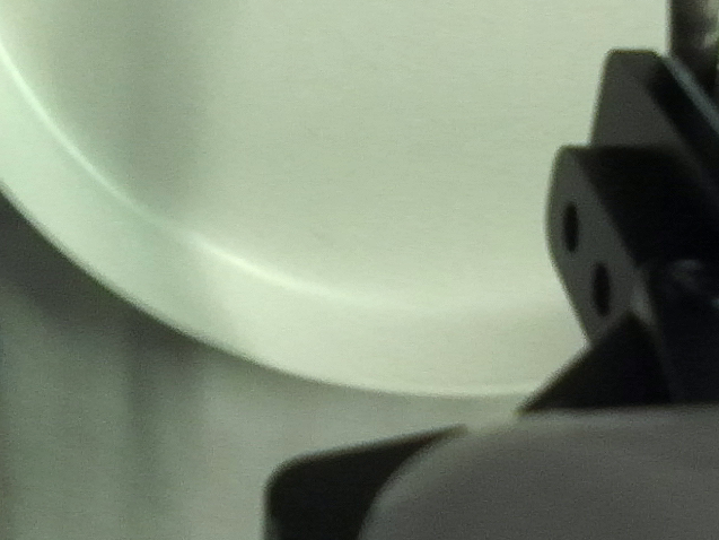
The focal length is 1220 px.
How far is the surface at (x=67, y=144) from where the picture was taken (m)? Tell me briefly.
The camera is separated from the surface at (x=67, y=144) by 0.264 m.
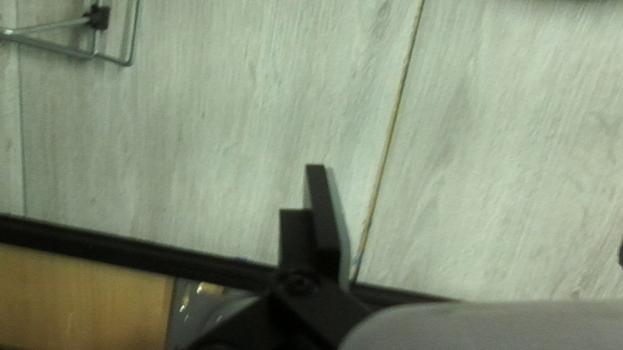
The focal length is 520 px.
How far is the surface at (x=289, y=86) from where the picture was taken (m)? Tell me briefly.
The camera is separated from the surface at (x=289, y=86) by 0.413 m.
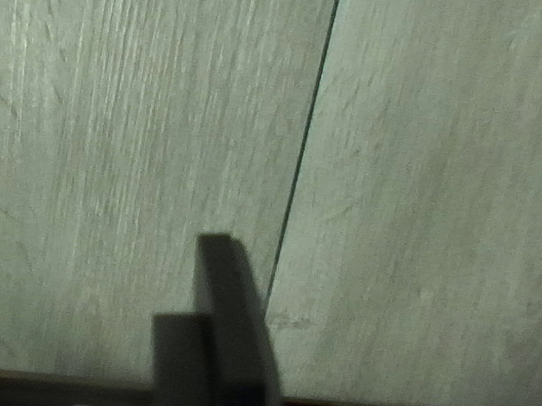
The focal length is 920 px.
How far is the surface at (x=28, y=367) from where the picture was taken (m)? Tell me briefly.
The camera is separated from the surface at (x=28, y=367) by 0.479 m.
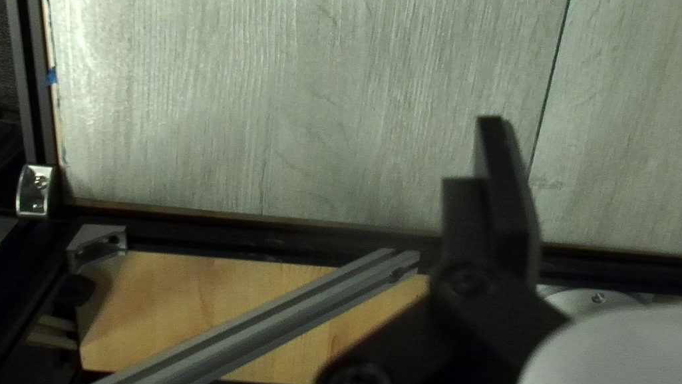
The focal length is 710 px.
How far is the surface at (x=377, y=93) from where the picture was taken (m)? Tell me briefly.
The camera is separated from the surface at (x=377, y=93) by 0.451 m.
